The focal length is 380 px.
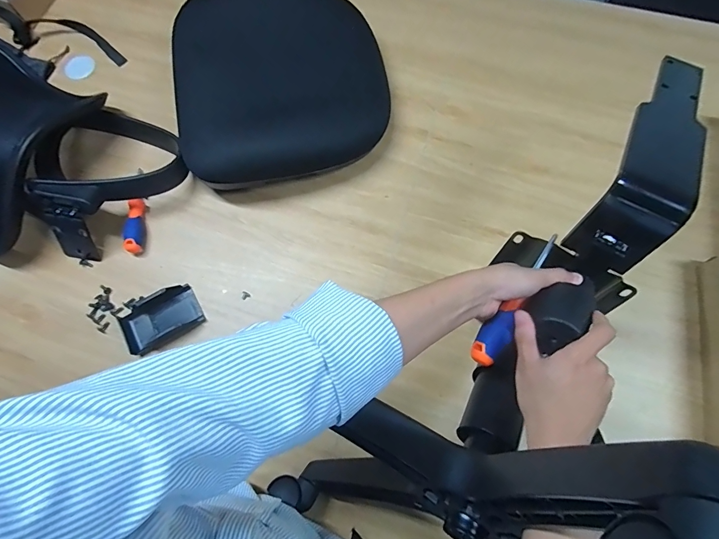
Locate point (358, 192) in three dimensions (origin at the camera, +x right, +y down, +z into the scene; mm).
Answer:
(-3, -150, 744)

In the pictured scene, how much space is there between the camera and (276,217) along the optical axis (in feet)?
2.41

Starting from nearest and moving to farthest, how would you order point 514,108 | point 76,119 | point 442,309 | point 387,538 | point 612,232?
1. point 442,309
2. point 612,232
3. point 387,538
4. point 76,119
5. point 514,108

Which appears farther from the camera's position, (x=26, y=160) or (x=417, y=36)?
(x=417, y=36)

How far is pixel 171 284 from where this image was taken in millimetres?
670

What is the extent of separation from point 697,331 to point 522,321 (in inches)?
19.19

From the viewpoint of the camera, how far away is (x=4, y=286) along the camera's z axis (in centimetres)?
69.8

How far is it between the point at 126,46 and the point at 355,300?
3.221 feet

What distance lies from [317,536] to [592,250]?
50.0 cm

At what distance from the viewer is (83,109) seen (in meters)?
0.72

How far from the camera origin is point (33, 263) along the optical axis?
70.5 cm

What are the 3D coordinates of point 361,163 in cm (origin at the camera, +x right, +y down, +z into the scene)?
(0.2, -21.3, 76.4)

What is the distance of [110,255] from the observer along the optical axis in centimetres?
70.9

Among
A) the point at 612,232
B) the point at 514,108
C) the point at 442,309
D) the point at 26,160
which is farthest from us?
the point at 514,108

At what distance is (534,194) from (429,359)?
0.37m

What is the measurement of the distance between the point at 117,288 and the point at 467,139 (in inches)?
29.50

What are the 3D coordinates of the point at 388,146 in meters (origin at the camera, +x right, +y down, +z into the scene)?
(0.057, -0.252, 0.783)

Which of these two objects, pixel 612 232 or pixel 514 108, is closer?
pixel 612 232

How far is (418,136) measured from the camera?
2.600ft

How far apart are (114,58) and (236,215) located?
54.1cm

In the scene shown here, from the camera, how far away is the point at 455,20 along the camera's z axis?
2.993ft

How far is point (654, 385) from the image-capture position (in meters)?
0.65

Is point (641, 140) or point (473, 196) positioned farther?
point (473, 196)
